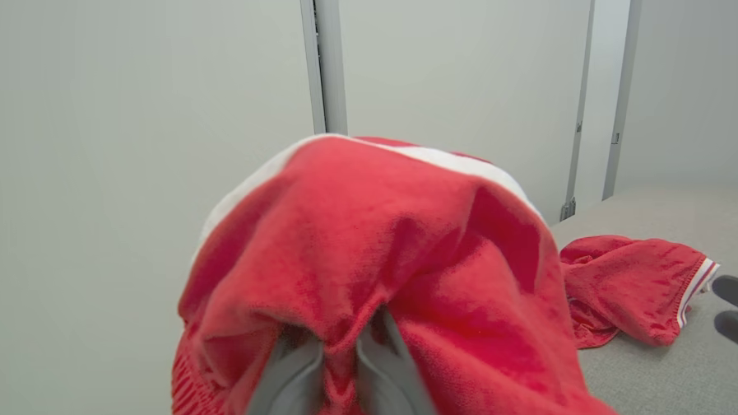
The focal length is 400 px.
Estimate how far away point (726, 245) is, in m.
0.65
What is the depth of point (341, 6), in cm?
67.5
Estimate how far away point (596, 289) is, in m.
0.47
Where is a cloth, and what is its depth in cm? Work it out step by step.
Pixel: (636, 279)
Endpoints: (639, 240), (642, 340)
Size in the image = sqrt((642 - 639)^2 + (340 - 240)^2) = 100 px
True size ≈ 11.9 cm
Distance = focal length * true size / size in the image = 400 * 11.9 / 100 = 47.6 cm
